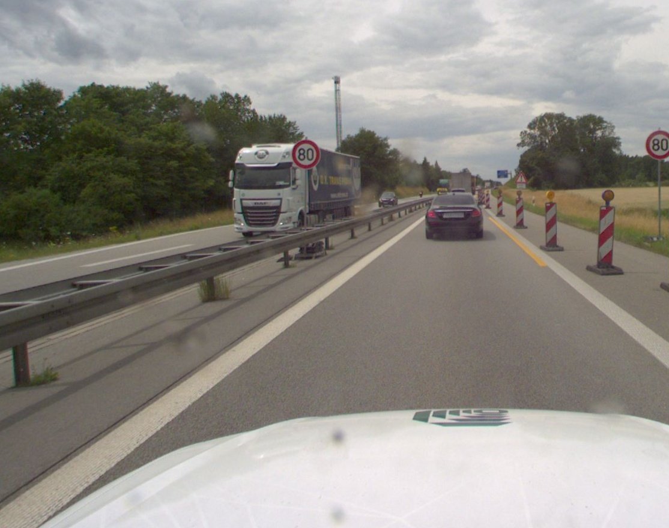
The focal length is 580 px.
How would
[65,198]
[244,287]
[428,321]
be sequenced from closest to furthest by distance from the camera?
[428,321], [244,287], [65,198]

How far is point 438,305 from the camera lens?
302 inches

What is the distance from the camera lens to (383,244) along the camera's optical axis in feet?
55.4

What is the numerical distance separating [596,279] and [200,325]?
238 inches

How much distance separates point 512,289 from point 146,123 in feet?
217

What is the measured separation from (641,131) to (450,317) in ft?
32.2

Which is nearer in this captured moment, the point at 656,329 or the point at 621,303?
the point at 656,329

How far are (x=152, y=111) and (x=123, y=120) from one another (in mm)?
5873

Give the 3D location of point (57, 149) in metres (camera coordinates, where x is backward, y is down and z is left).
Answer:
(-69.86, -12.65, 29.09)

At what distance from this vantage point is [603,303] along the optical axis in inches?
282

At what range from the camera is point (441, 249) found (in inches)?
590

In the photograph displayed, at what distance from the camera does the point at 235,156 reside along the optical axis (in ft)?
252

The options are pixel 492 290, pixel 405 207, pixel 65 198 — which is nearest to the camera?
pixel 492 290

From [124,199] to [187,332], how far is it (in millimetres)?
52374

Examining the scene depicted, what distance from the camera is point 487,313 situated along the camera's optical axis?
7.11 metres

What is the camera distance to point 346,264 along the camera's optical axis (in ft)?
41.4

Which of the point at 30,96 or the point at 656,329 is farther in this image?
the point at 30,96

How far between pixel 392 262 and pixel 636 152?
7041 millimetres

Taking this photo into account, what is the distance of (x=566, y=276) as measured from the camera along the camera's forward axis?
31.5 feet

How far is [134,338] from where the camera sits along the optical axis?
7549mm

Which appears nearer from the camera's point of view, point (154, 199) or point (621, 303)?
point (621, 303)

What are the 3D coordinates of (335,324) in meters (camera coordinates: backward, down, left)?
(-7.01, 0.67, -0.08)

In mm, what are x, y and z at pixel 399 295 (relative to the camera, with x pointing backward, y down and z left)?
(-8546, 448, -995)
